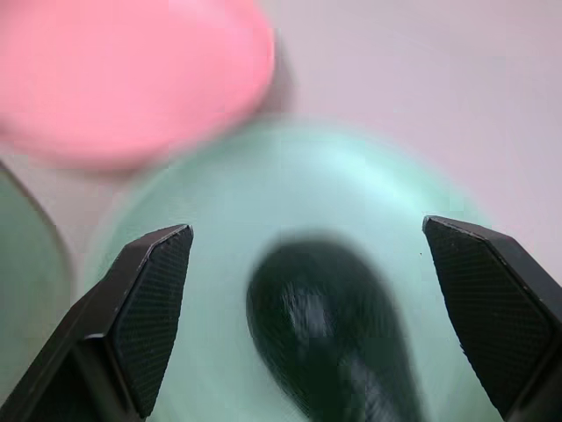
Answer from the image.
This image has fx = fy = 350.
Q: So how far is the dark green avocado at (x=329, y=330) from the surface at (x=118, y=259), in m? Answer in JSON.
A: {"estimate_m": 0.081}
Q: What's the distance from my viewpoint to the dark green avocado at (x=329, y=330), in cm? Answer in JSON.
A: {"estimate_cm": 12.4}
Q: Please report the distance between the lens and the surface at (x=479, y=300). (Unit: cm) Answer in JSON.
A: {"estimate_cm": 7.6}
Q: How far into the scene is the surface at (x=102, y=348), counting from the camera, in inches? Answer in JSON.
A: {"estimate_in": 2.3}
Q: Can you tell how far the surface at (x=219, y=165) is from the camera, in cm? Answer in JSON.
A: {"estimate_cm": 18.7}
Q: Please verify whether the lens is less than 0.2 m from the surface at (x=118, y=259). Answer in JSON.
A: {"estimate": true}
